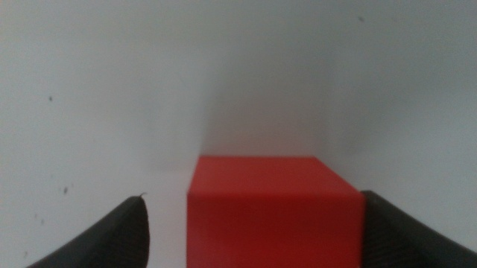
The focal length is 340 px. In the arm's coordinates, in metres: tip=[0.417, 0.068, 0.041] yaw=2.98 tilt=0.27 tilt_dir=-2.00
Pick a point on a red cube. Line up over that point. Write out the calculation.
Red cube: pixel (272, 212)
Going straight down, the gripper lands at: (252, 216)
Error right in the image ≈ 0.005 m
Error up in the image ≈ 0.007 m
Image right, in the arm's axes = (cos(yaw), sin(yaw)) = (cos(2.98), sin(2.98)) = (-0.987, 0.161)
Image up, in the arm's axes = (-sin(yaw), cos(yaw)) = (-0.161, -0.987)
Move = error right * image right + error up * image up = 0.005 * (-0.987, 0.161) + 0.007 * (-0.161, -0.987) = (-0.006, -0.006) m
New position = tip + move = (0.417, 0.068) + (-0.006, -0.006) = (0.411, 0.062) m
Length of the move = sqrt((-0.006)^2 + (-0.006)^2) = 0.008 m
Lined up before moving (within 0.02 m)? 0.008 < 0.02, so yes
